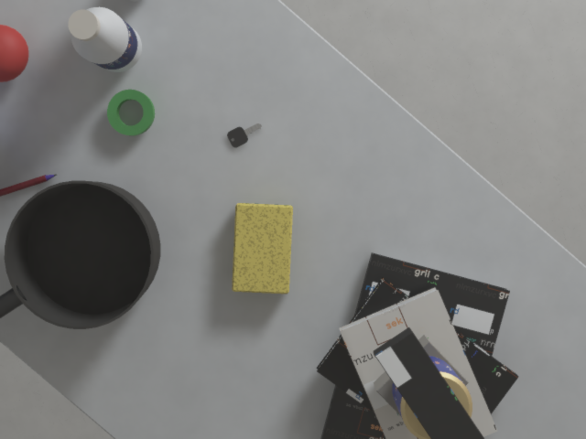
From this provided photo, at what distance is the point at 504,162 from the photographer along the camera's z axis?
2295 mm

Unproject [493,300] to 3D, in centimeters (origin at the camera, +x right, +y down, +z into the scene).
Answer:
(24.0, 9.7, 140.7)

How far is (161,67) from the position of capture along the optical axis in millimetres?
1417

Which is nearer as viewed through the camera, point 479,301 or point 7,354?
point 479,301

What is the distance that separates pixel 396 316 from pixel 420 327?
0.031m

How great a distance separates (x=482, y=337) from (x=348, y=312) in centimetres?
16.4

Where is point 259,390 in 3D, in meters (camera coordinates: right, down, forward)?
(-0.041, 0.210, 1.435)

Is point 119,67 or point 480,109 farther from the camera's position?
point 480,109

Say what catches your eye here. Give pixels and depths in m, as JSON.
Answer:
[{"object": "pot", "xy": [80, 254], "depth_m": 1.424}]

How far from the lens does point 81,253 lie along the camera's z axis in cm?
142.3

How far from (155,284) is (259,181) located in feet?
0.588

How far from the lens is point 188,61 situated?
1.417 meters

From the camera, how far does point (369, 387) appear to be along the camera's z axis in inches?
53.61

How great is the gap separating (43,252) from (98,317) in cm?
10.9

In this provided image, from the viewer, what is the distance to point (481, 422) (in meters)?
1.364

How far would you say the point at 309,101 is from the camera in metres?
1.419

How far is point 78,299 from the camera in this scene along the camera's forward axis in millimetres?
1426
